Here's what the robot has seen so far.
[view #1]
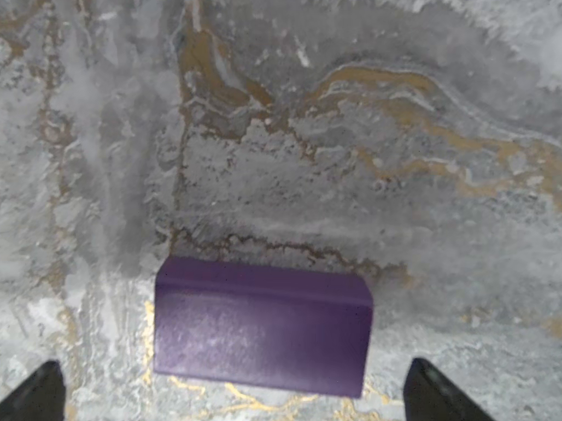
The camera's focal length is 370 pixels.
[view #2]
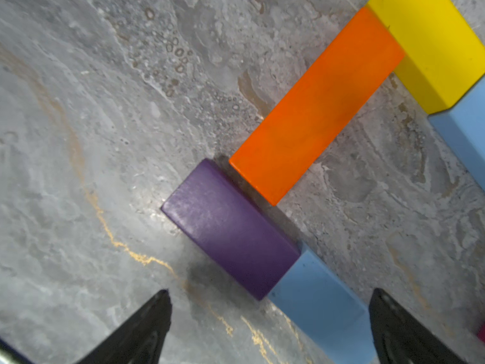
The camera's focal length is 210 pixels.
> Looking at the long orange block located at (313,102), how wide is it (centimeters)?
2.9 cm
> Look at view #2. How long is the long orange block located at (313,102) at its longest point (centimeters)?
9.1 cm
